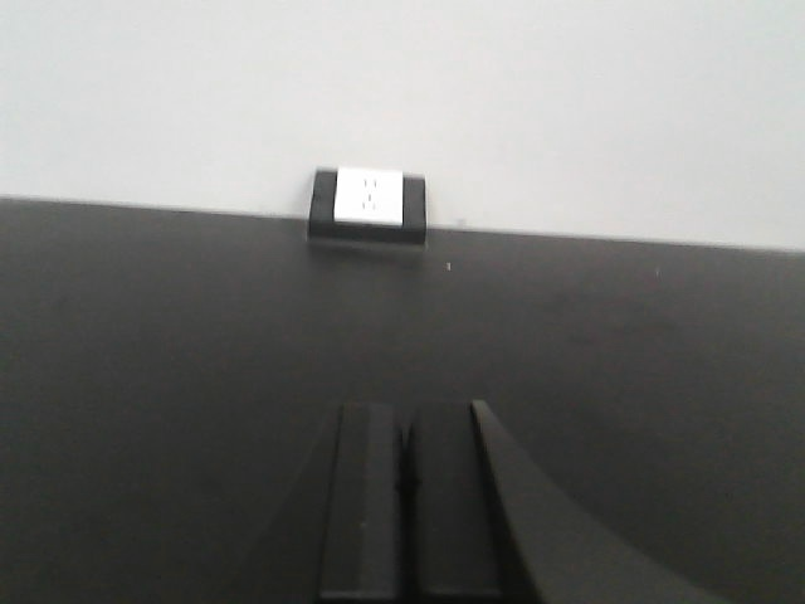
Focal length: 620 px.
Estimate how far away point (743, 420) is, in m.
0.477
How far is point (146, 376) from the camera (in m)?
0.465
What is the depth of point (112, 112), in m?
0.798
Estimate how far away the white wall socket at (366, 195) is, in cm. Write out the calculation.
Real span ≈ 8.4 cm
Edge pixels: (336, 193), (401, 198)
Span in the image = √((401 − 336)² + (198 − 193)²) = 65 px
Distance from the camera = focal length × real span / span in the image = 620 × 8.4 / 65 = 80.1 cm
